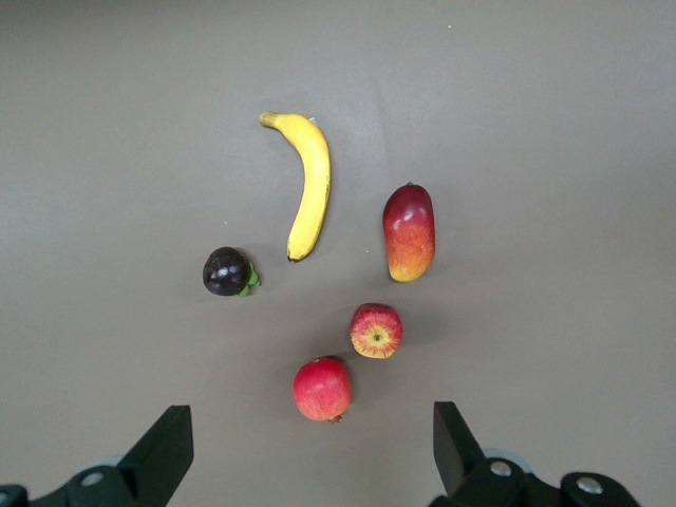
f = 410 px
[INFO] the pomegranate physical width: 3.0 inches
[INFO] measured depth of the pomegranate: 20.2 inches
